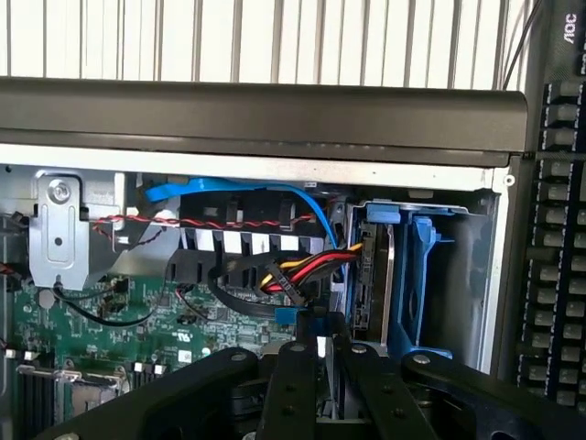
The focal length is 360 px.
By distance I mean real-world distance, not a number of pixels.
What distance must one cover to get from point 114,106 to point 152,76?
20.2 cm

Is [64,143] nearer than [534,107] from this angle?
Yes

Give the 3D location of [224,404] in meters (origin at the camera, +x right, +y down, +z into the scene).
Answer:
(-0.018, 0.048, 0.096)

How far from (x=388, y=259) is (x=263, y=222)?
0.280 feet

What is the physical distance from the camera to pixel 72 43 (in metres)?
0.365

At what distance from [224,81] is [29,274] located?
26.6 cm

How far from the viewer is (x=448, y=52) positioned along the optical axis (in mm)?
330

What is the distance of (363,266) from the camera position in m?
0.184

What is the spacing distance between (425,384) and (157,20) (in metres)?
0.394

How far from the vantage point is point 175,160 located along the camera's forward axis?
183mm

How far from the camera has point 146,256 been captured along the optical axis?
1.181 feet

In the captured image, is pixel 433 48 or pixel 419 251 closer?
pixel 419 251

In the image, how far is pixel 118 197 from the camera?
0.642ft

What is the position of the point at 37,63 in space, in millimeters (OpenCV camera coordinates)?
(-265, -167, 371)

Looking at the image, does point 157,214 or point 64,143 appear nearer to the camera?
point 64,143

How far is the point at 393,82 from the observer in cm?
33.7

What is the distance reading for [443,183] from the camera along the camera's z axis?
0.552 feet
